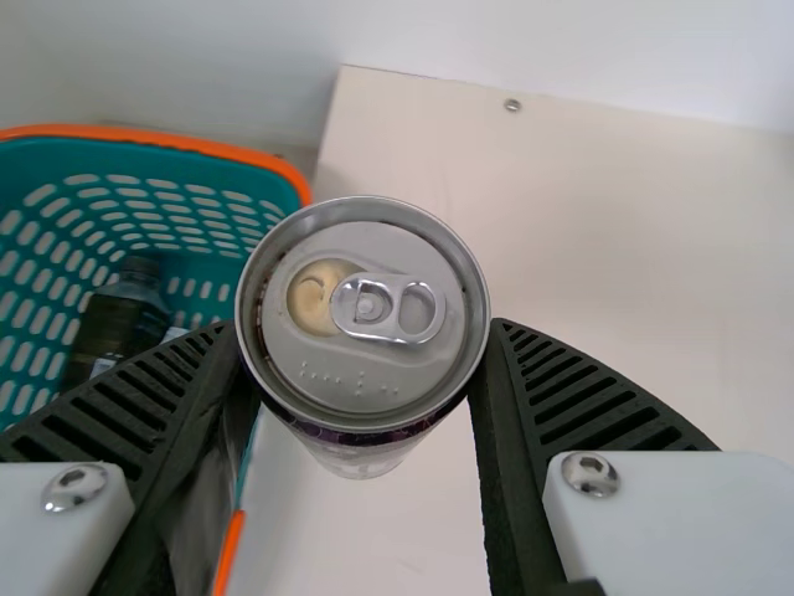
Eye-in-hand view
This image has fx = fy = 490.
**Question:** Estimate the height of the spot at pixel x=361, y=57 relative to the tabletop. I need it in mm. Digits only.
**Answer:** 16

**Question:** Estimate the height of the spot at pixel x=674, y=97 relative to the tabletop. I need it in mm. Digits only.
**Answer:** 25

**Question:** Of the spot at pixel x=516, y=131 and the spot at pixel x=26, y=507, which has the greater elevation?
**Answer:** spot at pixel x=26, y=507

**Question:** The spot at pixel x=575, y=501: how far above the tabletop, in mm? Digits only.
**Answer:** 302

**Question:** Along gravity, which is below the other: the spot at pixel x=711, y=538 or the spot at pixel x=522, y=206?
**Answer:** spot at pixel x=522, y=206

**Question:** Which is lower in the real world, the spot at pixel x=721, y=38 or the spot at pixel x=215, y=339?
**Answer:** spot at pixel x=721, y=38

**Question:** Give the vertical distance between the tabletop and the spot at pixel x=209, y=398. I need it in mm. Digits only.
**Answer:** 274

